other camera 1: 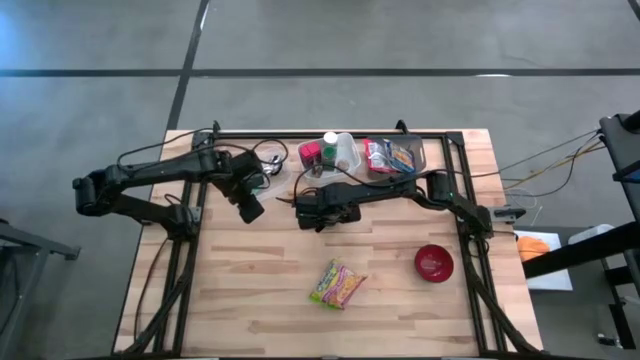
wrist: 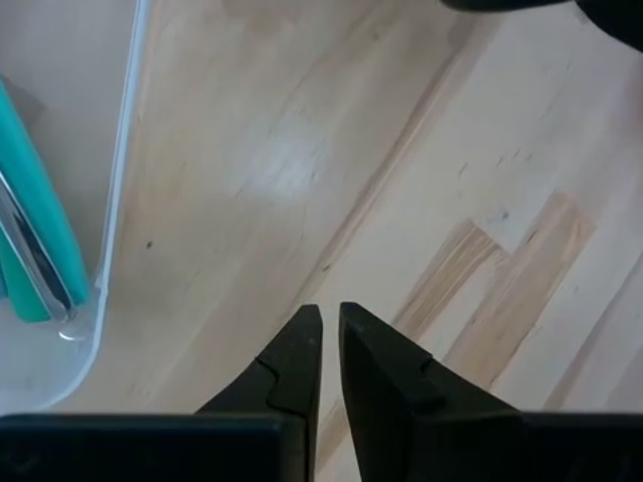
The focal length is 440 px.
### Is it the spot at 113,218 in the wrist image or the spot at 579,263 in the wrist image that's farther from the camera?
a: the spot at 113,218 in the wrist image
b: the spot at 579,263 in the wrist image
b

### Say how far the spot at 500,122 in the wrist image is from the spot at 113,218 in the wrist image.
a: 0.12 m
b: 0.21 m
b

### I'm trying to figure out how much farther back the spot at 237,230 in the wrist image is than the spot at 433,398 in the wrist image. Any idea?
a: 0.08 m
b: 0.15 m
b

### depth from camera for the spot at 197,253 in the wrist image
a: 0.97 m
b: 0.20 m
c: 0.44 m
b

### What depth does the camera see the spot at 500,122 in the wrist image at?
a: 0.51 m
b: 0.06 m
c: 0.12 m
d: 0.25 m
d

